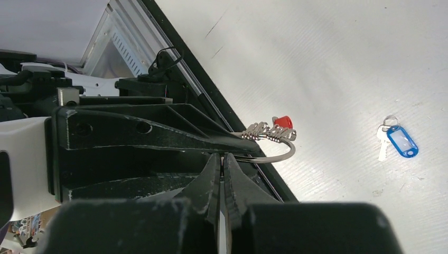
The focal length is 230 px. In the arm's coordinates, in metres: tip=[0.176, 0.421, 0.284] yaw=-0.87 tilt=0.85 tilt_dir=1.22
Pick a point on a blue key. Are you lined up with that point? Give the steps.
Blue key: at (401, 141)
Going straight down, the gripper lands at: (303, 116)
Gap right in the picture ≈ 0.135 m
Gap up in the picture ≈ -0.029 m
Picture right, in the arm's axes = (cos(yaw), sin(yaw)) = (cos(-0.87), sin(-0.87)) = (0.645, -0.764)
Picture up, in the arm's axes = (-sin(yaw), cos(yaw)) = (0.764, 0.645)
Move = gap right × picture right + gap up × picture up = 0.135 × (0.645, -0.764) + (-0.029) × (0.764, 0.645) = (0.065, -0.122) m
Goal = tip + move = (0.176, 0.421) + (0.065, -0.122) = (0.241, 0.299) m
Length of the move = √(0.065² + (-0.122)²) = 0.138 m
Lined up (within 0.02 m)? 0.138 ≥ 0.02, so no
